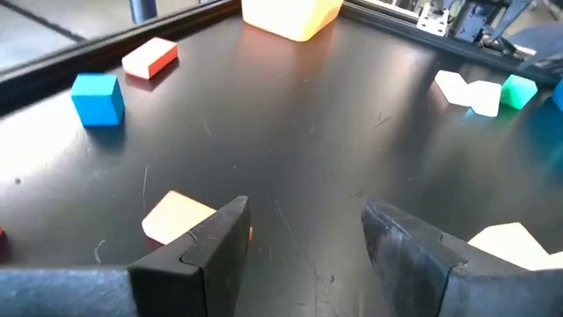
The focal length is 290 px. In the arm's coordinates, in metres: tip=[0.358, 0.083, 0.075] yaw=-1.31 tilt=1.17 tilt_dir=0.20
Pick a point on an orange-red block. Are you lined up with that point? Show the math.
Orange-red block: at (153, 55)
Spot straight below the gripper: (278, 298)
Error right in the picture ~ -0.143 m
Error up in the picture ~ 0.229 m
Picture right, in the arm's axes = (cos(yaw), sin(yaw)) = (cos(-1.31), sin(-1.31)) = (0.258, -0.966)
Picture up, in the arm's axes = (-sin(yaw), cos(yaw)) = (0.966, 0.258)
Move = error right * picture right + error up * picture up = -0.143 * (0.258, -0.966) + 0.229 * (0.966, 0.258) = (0.184, 0.197) m
New position = tip + move = (0.358, 0.083) + (0.184, 0.197) = (0.542, 0.280) m
Distance to move = sqrt(0.184**2 + 0.197**2) = 0.270 m
Lined up (within 0.02 m)? 0.270 >= 0.02, so no
